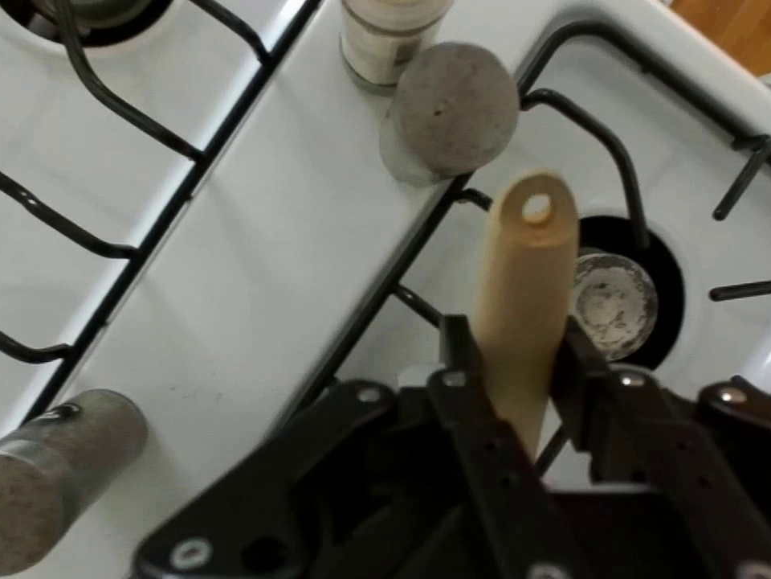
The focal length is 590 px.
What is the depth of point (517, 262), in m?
0.134
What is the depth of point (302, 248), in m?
0.293
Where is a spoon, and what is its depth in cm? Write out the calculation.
Position in the image: (529, 273)
Endpoints: (476, 305), (567, 320)
Size in pixels = √((567 - 476)² + (320 - 305)²) = 92 px
Real size ≈ 2.3 cm
Depth = focal length · real size / size in pixels = 590 · 2.3 / 92 = 14.8 cm
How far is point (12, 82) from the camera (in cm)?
29.2
